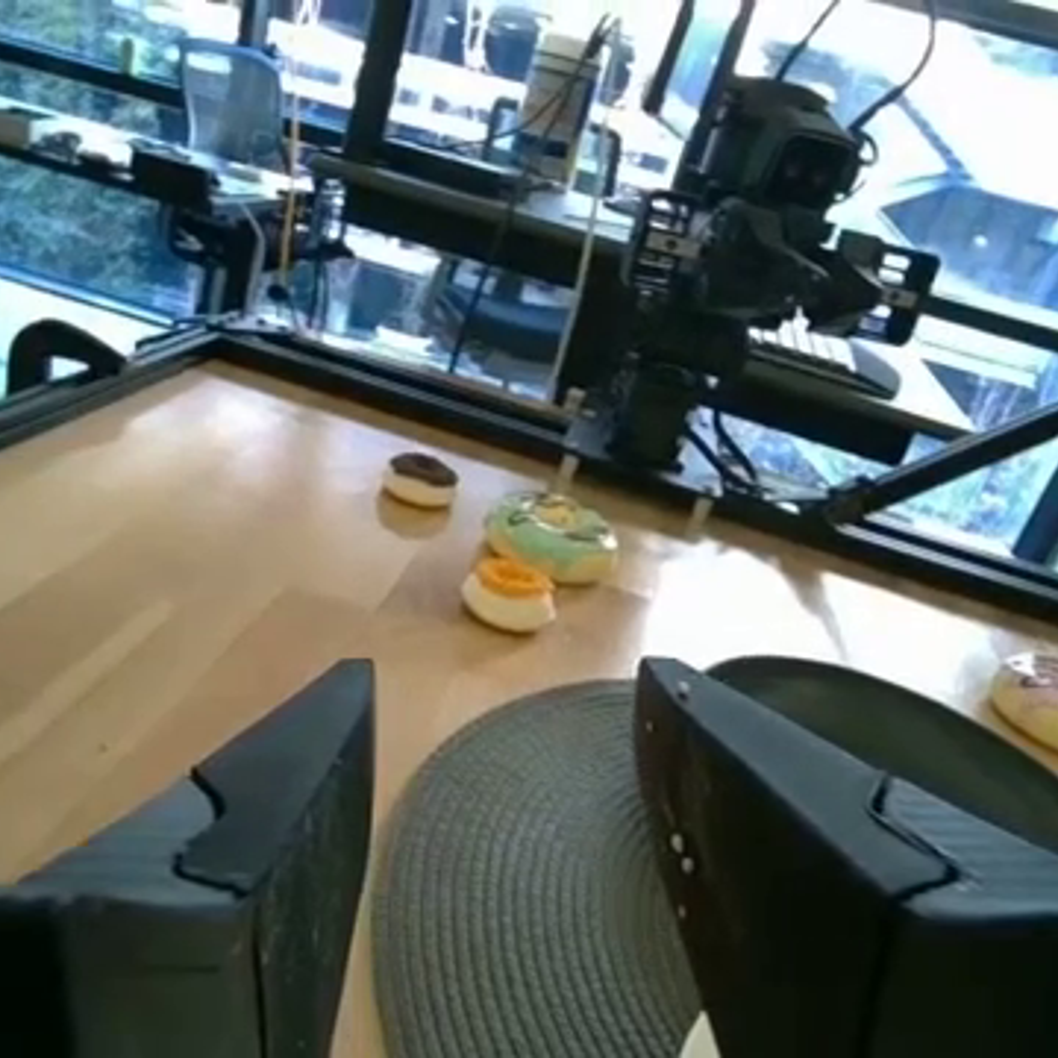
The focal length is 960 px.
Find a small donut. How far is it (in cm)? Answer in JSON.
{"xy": [506, 589], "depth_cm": 50.2}
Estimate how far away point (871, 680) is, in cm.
47.9
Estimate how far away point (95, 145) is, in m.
1.939
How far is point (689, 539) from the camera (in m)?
0.687
